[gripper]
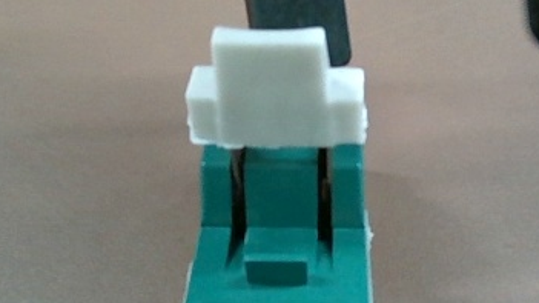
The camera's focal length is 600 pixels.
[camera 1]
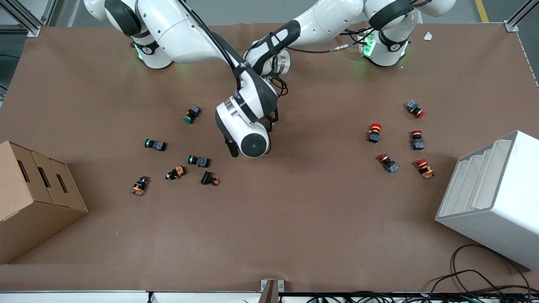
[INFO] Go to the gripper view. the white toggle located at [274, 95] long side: 1.6 inches
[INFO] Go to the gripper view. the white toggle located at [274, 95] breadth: 1.1 inches
